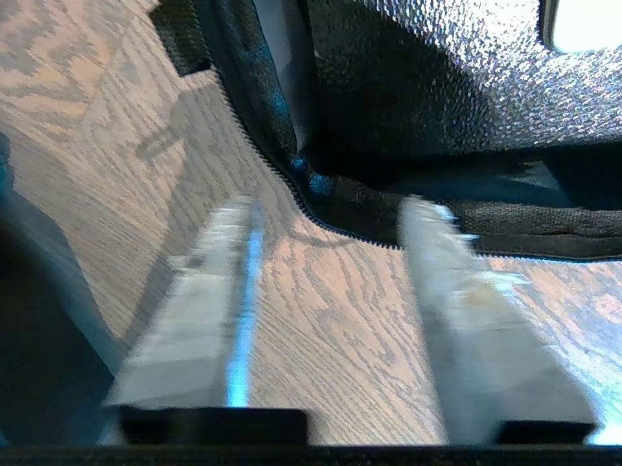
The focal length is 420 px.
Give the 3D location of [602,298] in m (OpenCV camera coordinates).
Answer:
(0.226, 0.051, 0.333)

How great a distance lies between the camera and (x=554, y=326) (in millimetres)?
353

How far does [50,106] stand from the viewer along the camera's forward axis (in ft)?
1.03

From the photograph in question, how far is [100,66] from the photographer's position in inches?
11.51

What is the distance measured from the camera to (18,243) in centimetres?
39.2

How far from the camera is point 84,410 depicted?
1.166 ft

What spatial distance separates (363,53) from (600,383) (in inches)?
13.68

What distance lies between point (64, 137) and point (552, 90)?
1.134 ft

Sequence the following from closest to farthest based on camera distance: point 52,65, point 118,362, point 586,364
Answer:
1. point 52,65
2. point 586,364
3. point 118,362

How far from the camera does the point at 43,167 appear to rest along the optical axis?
0.34m

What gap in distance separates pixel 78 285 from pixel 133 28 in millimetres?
259

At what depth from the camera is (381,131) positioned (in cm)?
28.2

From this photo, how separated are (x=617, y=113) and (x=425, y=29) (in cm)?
12.1

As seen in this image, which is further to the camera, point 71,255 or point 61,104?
point 71,255

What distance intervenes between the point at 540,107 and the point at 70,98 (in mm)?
322

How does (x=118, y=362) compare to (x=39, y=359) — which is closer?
(x=39, y=359)

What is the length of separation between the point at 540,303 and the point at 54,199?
41.9cm

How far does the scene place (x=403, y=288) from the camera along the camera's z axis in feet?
1.17

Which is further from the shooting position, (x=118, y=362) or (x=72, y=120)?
(x=118, y=362)

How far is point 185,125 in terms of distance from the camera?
0.31m

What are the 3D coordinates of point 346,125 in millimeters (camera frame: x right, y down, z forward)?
(24, -71, 280)

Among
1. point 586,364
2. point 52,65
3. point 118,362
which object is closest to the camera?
point 52,65

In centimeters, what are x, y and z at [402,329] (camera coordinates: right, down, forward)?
(8.2, 8.6, 38.0)
